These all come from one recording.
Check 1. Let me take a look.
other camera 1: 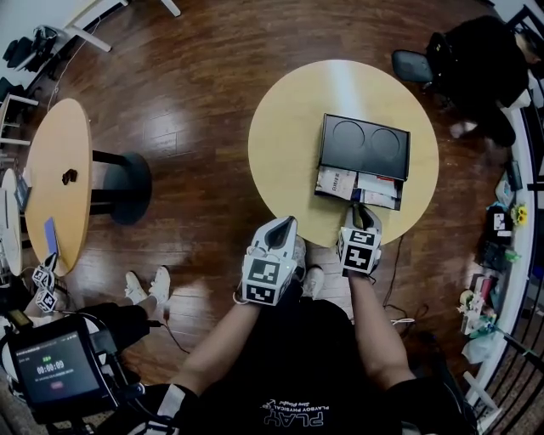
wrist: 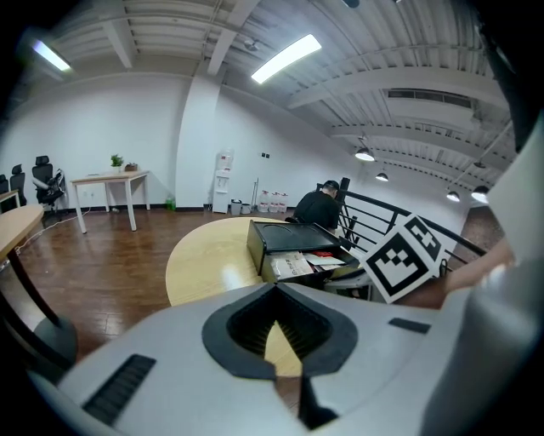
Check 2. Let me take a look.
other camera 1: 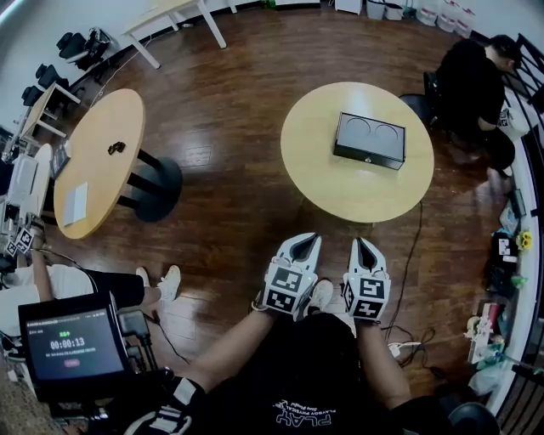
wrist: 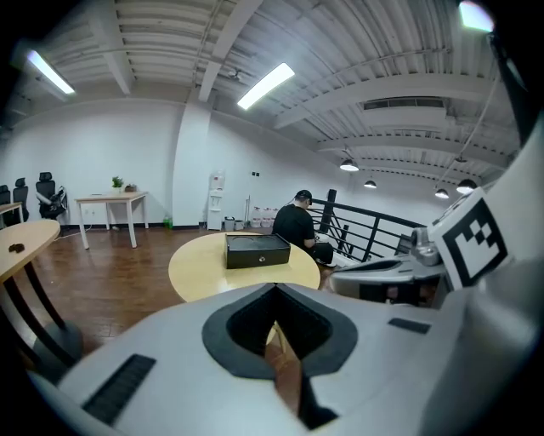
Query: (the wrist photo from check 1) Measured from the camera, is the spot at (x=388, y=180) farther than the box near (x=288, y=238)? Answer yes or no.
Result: yes
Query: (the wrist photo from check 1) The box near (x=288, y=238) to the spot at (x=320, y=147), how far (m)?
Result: 4.24 m
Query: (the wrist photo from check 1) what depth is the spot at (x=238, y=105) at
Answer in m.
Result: 2.05 m
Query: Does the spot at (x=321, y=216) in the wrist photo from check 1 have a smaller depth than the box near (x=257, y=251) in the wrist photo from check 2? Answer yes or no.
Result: no
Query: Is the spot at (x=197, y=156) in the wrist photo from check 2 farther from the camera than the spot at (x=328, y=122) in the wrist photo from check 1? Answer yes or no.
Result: no
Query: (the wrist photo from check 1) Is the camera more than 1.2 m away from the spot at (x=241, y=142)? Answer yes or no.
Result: yes
